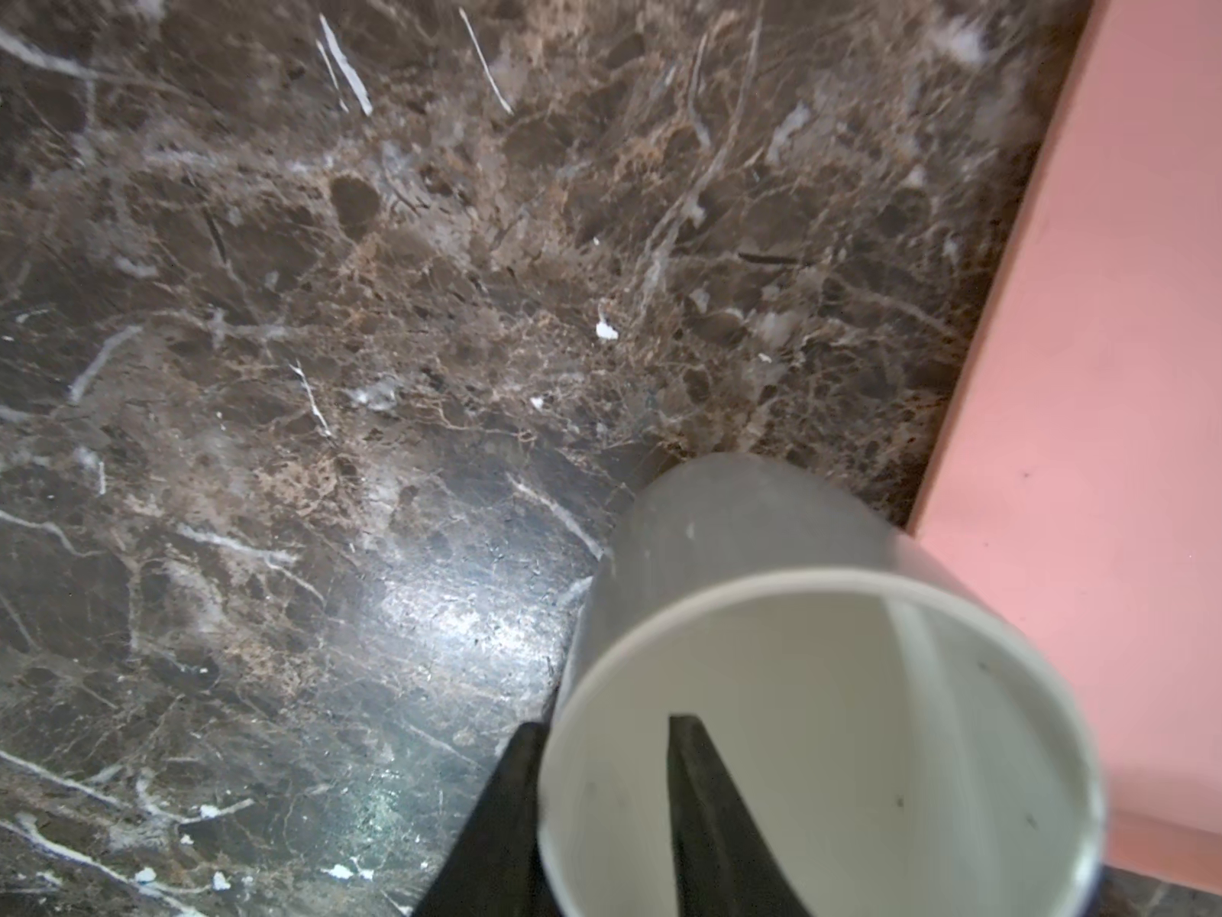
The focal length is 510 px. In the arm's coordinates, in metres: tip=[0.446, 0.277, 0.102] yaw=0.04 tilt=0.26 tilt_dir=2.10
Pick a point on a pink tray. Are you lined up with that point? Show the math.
Pink tray: at (1188, 319)
Where the gripper would land: (635, 547)
Offset right in the picture ≈ 0.152 m
Offset up in the picture ≈ 0.071 m
Picture right, in the arm's axes = (cos(yaw), sin(yaw)) = (cos(0.04), sin(0.04)) = (0.999, 0.040)
Picture up, in the arm's axes = (-sin(yaw), cos(yaw)) = (-0.040, 0.999)
Move = offset right × picture right + offset up × picture up = 0.152 × (0.999, 0.040) + 0.071 × (-0.040, 0.999) = (0.149, 0.077) m
New position = tip + move = (0.446, 0.277) + (0.149, 0.077) = (0.595, 0.354) m
Length of the move = √(0.149² + 0.077²) = 0.168 m
Lined up (within 0.02 m)? 0.168 ≥ 0.02, so no
